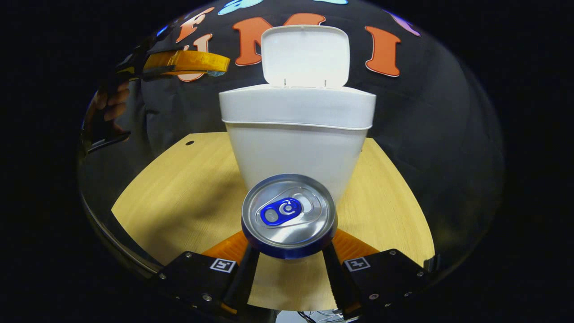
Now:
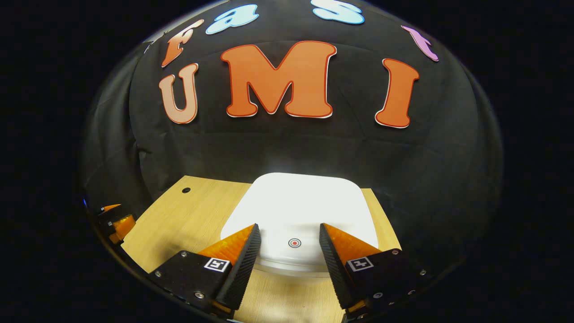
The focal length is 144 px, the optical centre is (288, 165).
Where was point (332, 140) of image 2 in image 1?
hidden
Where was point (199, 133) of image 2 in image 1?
[207, 85]
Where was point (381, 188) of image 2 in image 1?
[383, 137]
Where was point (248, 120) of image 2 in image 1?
[253, 68]
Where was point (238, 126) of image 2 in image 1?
[244, 75]
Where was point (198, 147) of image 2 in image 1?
[205, 100]
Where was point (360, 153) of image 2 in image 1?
hidden
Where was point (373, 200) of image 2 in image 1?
[378, 149]
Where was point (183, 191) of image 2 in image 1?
[186, 144]
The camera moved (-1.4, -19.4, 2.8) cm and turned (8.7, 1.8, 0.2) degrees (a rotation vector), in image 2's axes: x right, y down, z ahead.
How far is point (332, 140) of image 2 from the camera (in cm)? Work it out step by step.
Same point in image 1: hidden, so can't triangulate
Depth ≈ 49.6 cm
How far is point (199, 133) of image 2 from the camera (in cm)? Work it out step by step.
Same point in image 1: (207, 85)
Lens distortion: too large to triangulate
Depth ≈ 55.8 cm
